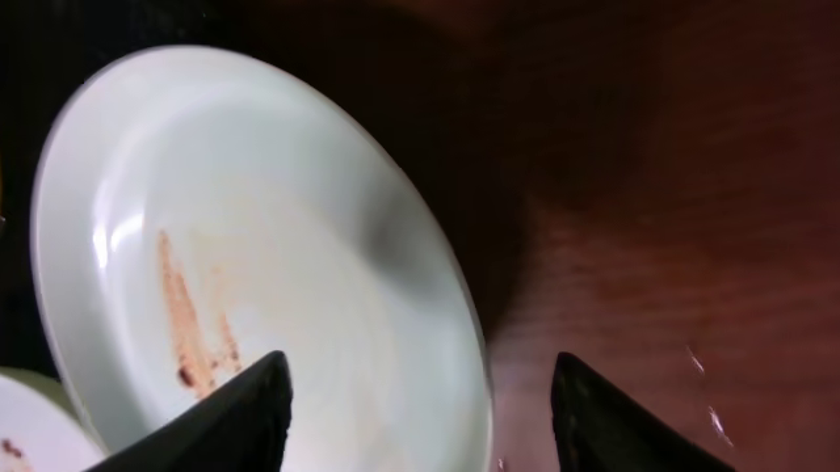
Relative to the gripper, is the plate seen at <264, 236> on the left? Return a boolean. True
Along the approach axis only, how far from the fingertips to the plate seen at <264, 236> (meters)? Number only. 0.065
